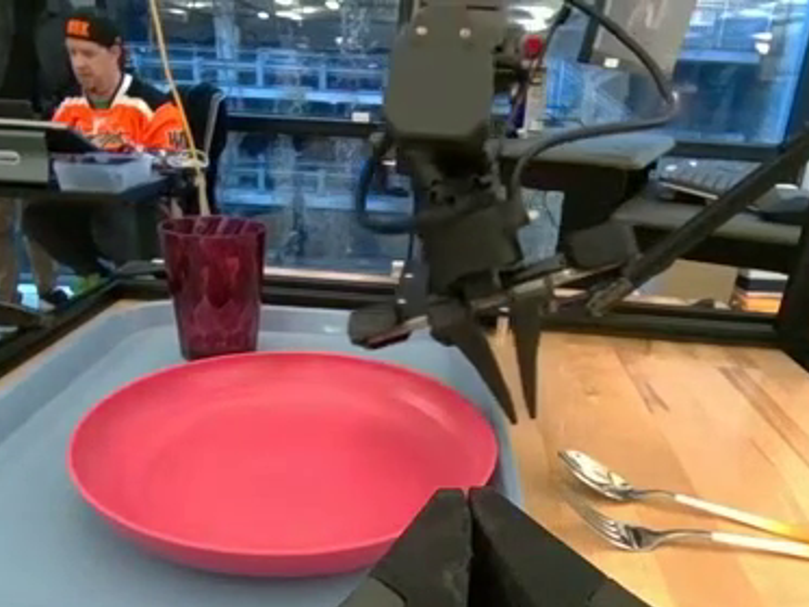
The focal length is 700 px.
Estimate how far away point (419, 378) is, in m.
0.525
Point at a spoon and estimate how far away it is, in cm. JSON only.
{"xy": [595, 475], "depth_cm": 47.0}
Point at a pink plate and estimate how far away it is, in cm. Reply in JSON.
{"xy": [263, 458], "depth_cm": 47.4}
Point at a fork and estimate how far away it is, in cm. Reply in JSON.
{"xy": [630, 538], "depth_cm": 42.0}
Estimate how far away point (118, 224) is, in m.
2.086
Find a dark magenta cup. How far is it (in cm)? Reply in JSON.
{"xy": [213, 246], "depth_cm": 57.8}
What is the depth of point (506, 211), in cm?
41.2
